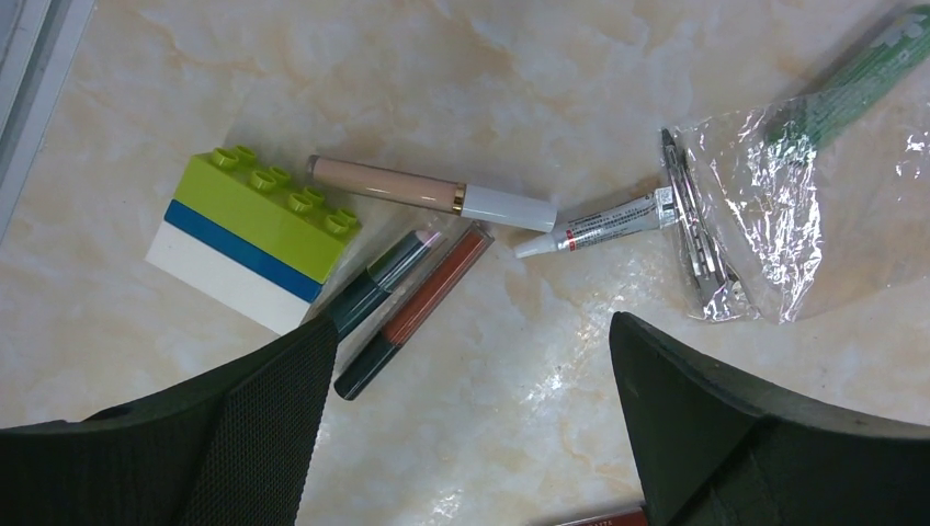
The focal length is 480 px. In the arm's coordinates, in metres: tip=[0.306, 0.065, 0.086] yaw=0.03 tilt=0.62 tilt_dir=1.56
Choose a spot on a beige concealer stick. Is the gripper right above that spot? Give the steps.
Beige concealer stick: at (428, 194)
Spot straight below the gripper: (469, 272)
Gap right in the image ≈ -0.017 m
Gap up in the image ≈ 0.035 m
Image right, in the arm's axes = (cos(yaw), sin(yaw)) = (cos(0.03), sin(0.03)) = (1.000, 0.030)
Image up, in the arm's axes = (-sin(yaw), cos(yaw)) = (-0.030, 1.000)
Move = gap right × image right + gap up × image up = -0.017 × (1.000, 0.030) + 0.035 × (-0.030, 1.000) = (-0.018, 0.034) m
Target = tip + move = (0.306, 0.065) + (-0.018, 0.034) = (0.288, 0.099) m
Distance to move = √((-0.018)² + 0.034²) = 0.038 m
Lined up (within 0.02 m)? 0.038 ≥ 0.02, so no
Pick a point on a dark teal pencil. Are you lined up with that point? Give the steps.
Dark teal pencil: at (378, 283)
Spot straight below the gripper: (469, 272)
Gap right in the image ≈ -0.039 m
Gap up in the image ≈ -0.003 m
Image right, in the arm's axes = (cos(yaw), sin(yaw)) = (cos(0.03), sin(0.03)) = (1.000, 0.030)
Image up, in the arm's axes = (-sin(yaw), cos(yaw)) = (-0.030, 1.000)
Move = gap right × image right + gap up × image up = -0.039 × (1.000, 0.030) + (-0.003) × (-0.030, 1.000) = (-0.039, -0.004) m
Target = tip + move = (0.306, 0.065) + (-0.039, -0.004) = (0.267, 0.061) m
Distance to move = √((-0.039)² + (-0.004)²) = 0.039 m
Lined up (within 0.02 m)? 0.039 ≥ 0.02, so no
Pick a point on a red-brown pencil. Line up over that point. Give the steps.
Red-brown pencil: at (422, 307)
Spot straight below the gripper: (469, 272)
Gap right in the image ≈ -0.020 m
Gap up in the image ≈ -0.015 m
Image right, in the arm's axes = (cos(yaw), sin(yaw)) = (cos(0.03), sin(0.03)) = (1.000, 0.030)
Image up, in the arm's axes = (-sin(yaw), cos(yaw)) = (-0.030, 1.000)
Move = gap right × image right + gap up × image up = -0.020 × (1.000, 0.030) + (-0.015) × (-0.030, 1.000) = (-0.020, -0.016) m
Target = tip + move = (0.306, 0.065) + (-0.020, -0.016) = (0.286, 0.049) m
Distance to move = √((-0.020)² + (-0.016)²) = 0.026 m
Lined up before moving (within 0.02 m)? 0.026 ≥ 0.02, so no
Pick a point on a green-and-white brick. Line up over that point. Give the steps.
Green-and-white brick: at (247, 236)
Spot straight below the gripper: (469, 272)
Gap right in the image ≈ -0.084 m
Gap up in the image ≈ 0.022 m
Image right, in the arm's axes = (cos(yaw), sin(yaw)) = (cos(0.03), sin(0.03)) = (1.000, 0.030)
Image up, in the arm's axes = (-sin(yaw), cos(yaw)) = (-0.030, 1.000)
Move = gap right × image right + gap up × image up = -0.084 × (1.000, 0.030) + 0.022 × (-0.030, 1.000) = (-0.085, 0.019) m
Target = tip + move = (0.306, 0.065) + (-0.085, 0.019) = (0.221, 0.084) m
Distance to move = √((-0.085)² + 0.019²) = 0.087 m
Lined up before moving (within 0.02 m)? 0.087 ≥ 0.02, so no
